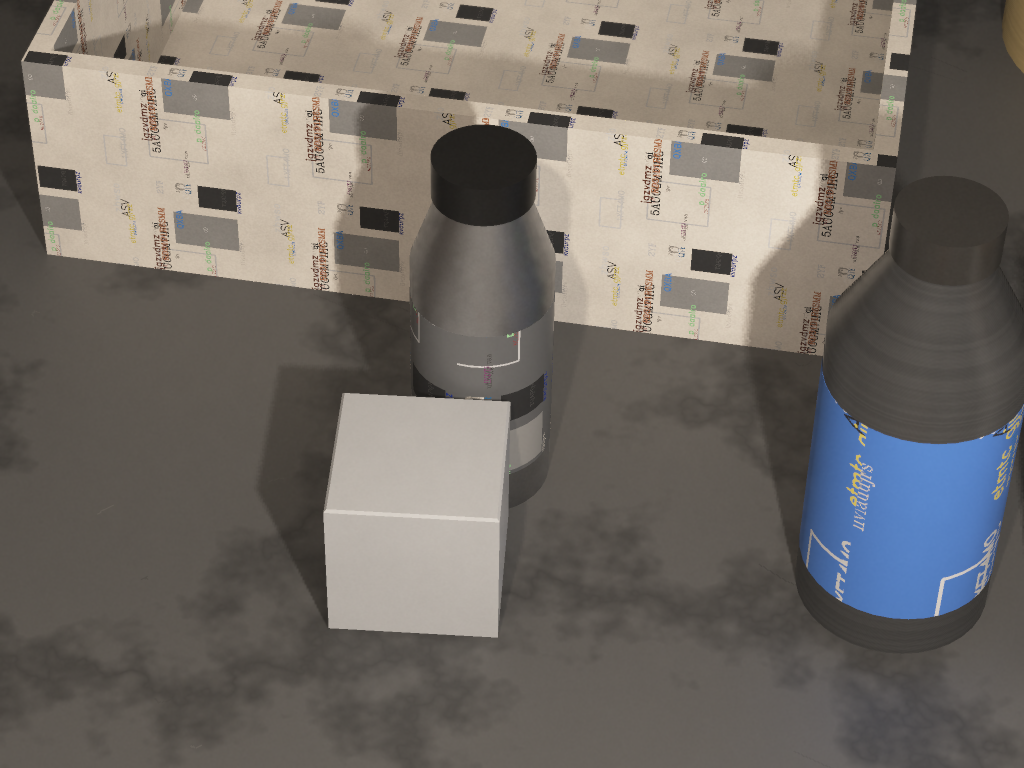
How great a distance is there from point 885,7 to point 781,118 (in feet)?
0.275

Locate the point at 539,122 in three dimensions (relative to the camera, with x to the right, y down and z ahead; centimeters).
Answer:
(0.9, -8.1, 82.5)

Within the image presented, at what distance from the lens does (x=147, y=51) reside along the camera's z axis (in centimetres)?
96.0

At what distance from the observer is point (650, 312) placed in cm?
86.7

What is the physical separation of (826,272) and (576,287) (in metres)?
0.082

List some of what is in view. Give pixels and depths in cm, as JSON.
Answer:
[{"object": "block", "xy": [417, 515], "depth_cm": 74.1}]

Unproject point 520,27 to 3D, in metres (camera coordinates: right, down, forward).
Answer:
(0.003, -0.134, 0.995)

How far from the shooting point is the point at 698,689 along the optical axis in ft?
2.496

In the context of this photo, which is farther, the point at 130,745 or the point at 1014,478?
the point at 1014,478

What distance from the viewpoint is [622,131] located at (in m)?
0.822

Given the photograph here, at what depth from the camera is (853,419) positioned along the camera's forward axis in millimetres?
722

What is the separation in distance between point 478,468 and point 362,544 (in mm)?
39

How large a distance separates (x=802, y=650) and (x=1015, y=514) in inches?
3.54

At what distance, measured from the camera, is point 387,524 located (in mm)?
744

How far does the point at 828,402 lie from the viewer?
2.399 ft

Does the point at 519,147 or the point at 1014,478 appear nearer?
the point at 519,147

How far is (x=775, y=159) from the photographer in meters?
0.817

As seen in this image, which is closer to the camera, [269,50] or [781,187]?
[781,187]
